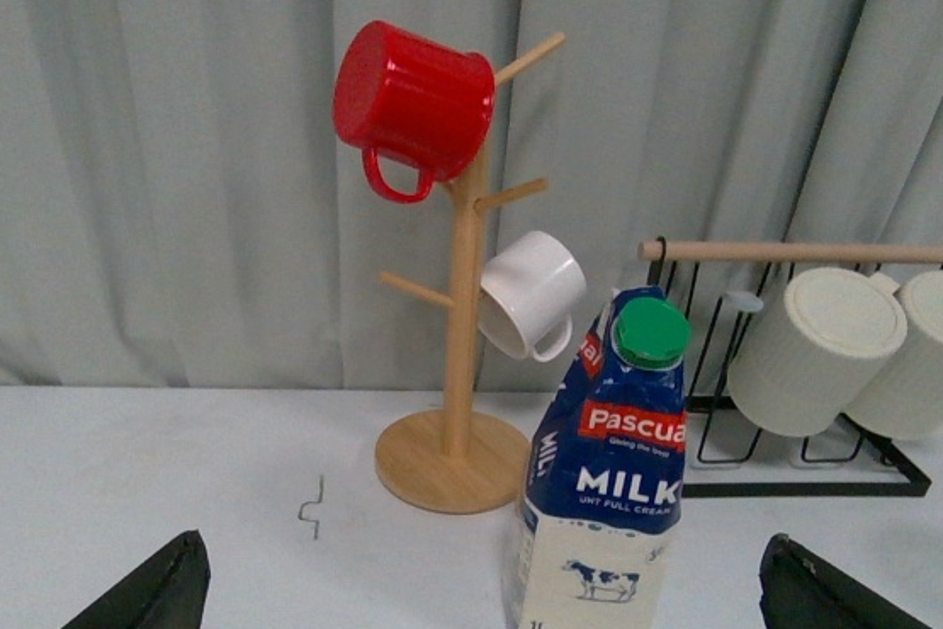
the cup at pixel (811, 352) width (real) = 7.5 cm.
the red mug at pixel (415, 97) aperture needed = 8.8 cm.
true length of the cup at pixel (811, 352) = 12.6 cm.
Euclidean distance the white mug at pixel (532, 284) to the wooden mug tree at pixel (449, 461) = 15.0 cm.
depth of the red mug at pixel (415, 97) = 35.5 cm.
distance between the red mug at pixel (415, 97) and the cup at pixel (811, 352) = 29.0 cm.
depth to the cup at pixel (811, 352) = 42.4 cm.
